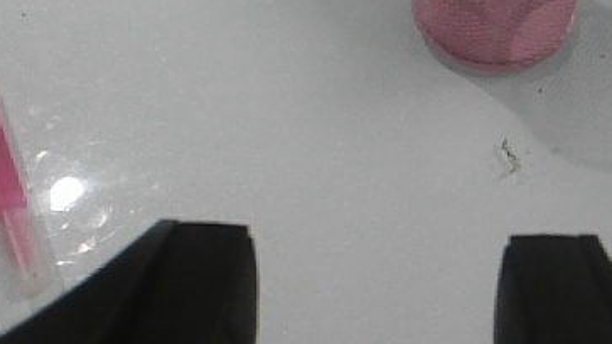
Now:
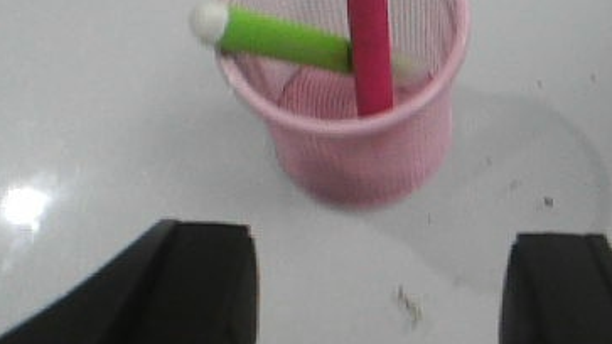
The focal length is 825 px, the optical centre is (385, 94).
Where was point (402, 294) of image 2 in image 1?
[505, 146]
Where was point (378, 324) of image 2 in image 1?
[478, 165]
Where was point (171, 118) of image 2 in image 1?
out of view
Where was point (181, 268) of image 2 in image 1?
on the gripper
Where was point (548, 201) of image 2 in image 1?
out of view
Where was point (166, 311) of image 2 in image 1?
on the gripper
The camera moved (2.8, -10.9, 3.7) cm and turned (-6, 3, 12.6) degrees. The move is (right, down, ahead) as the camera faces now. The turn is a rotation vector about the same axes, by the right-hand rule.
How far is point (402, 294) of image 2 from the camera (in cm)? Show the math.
Match in image 1: (505, 146)
Lens distortion: small
With the camera's turn undone = (505, 146) rotated by (6, -3, -12.6) degrees = (460, 38)
Shift in y = 38 - 294 = -256 px
Pixels from centre = 38 - 94 = -56 px
Depth = (focal length × move down - pixels from centre × move ahead) / shift = (825 × (-10.9) - (-56) × 3.7) / (-256) = (-8992.5 - (-207.2)) / (-256) = -8785.3 / (-256) = 34.3 cm
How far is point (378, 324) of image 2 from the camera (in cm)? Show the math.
Match in image 1: (478, 165)
Lens distortion: small
With the camera's turn undone = (478, 165) rotated by (6, -3, -12.6) degrees = (438, 62)
Shift in y = 62 - 324 = -262 px
Pixels from centre = 62 - 94 = -32 px
Depth = (focal length × move down - pixels from centre × move ahead) / shift = (825 × (-10.9) - (-32) × 3.7) / (-262) = (-8992.5 - (-118.4)) / (-262) = -8874.1 / (-262) = 33.9 cm
